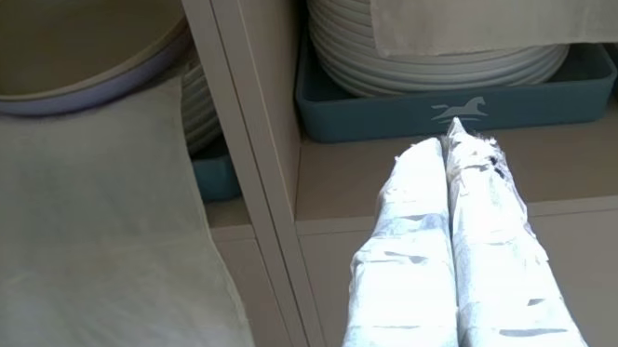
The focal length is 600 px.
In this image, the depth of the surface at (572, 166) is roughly 42.1 centimeters.
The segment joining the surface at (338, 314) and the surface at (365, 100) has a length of 17.9 centimeters.
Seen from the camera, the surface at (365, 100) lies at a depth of 45.4 centimeters.
